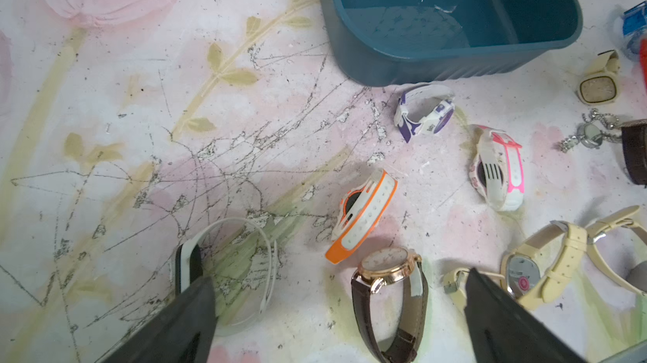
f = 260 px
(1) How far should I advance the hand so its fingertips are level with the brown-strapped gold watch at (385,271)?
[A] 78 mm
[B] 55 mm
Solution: B
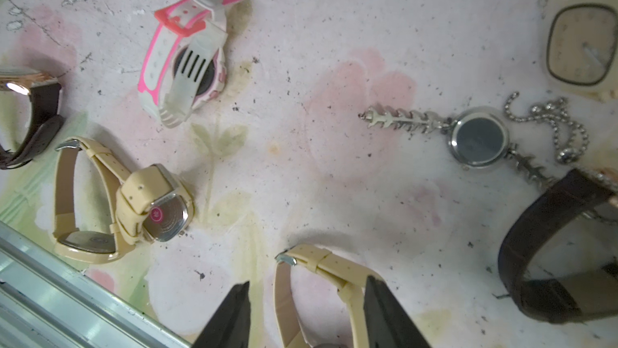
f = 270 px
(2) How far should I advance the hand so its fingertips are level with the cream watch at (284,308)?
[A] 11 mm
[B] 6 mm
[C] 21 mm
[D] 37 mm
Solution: D
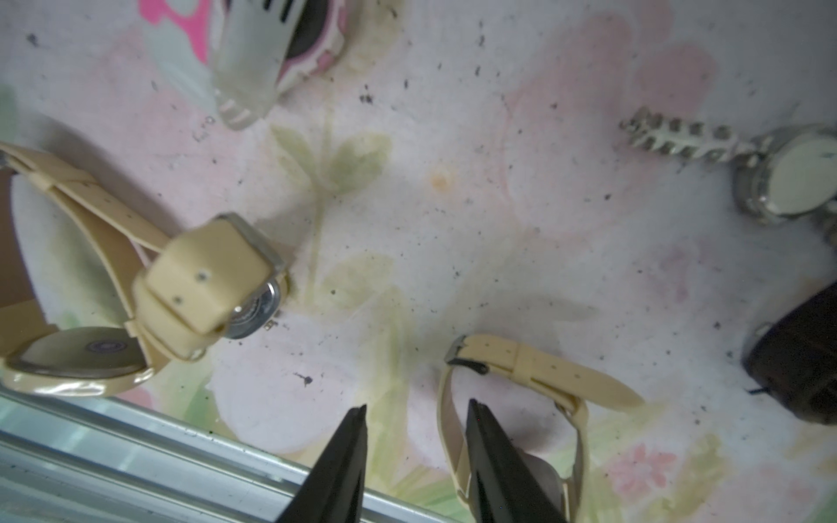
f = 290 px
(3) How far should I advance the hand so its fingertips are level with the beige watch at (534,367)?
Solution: 6 mm.
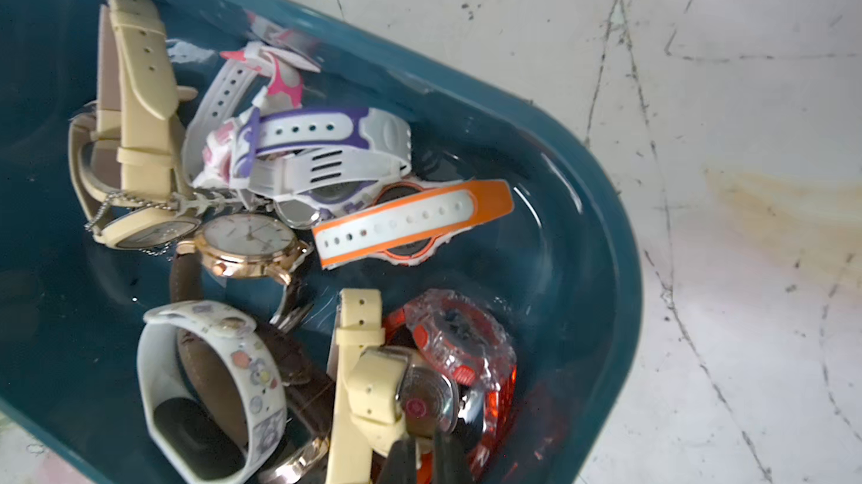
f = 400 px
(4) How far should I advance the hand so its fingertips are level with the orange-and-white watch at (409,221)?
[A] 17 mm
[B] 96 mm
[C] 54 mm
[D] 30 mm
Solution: C
